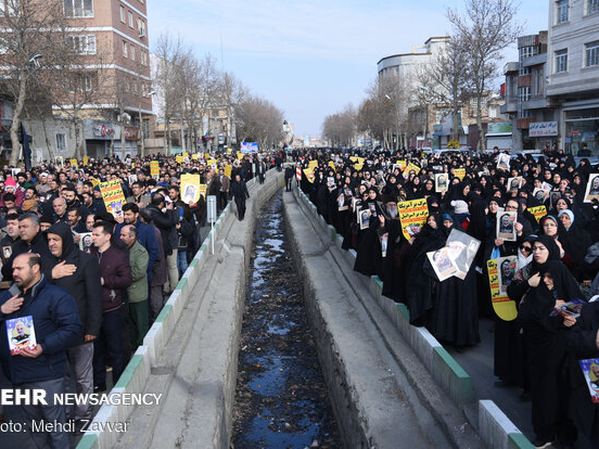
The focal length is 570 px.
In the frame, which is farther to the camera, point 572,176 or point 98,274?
point 572,176

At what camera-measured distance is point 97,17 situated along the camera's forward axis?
129ft

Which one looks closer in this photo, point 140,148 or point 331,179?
point 331,179

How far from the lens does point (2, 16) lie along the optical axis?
80.9 ft

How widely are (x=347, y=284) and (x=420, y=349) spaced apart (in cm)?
485

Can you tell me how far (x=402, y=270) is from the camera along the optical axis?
8.43m

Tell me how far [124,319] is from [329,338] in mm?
3584

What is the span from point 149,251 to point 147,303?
33.9 inches

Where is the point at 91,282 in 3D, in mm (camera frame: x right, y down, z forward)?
(-1981, 553, 5399)

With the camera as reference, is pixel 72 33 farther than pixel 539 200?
Yes

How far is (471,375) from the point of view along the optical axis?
22.1 feet

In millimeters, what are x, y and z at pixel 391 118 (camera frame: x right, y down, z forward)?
(10783, -12447, 66898)

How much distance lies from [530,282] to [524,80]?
45762mm

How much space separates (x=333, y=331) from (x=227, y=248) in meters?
7.48

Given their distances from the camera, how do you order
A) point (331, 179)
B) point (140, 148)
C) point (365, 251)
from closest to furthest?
1. point (365, 251)
2. point (331, 179)
3. point (140, 148)

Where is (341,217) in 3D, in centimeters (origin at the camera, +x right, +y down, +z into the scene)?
(109, -18, 1481)

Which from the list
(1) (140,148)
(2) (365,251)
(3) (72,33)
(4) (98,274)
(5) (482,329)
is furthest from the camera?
(1) (140,148)

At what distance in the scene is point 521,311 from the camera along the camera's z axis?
514 cm

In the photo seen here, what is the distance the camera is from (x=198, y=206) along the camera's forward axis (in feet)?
44.5

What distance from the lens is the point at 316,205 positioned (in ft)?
75.3

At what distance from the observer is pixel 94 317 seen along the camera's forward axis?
5411 mm

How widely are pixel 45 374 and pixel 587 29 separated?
34.4m

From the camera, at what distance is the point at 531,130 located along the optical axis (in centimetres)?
4116
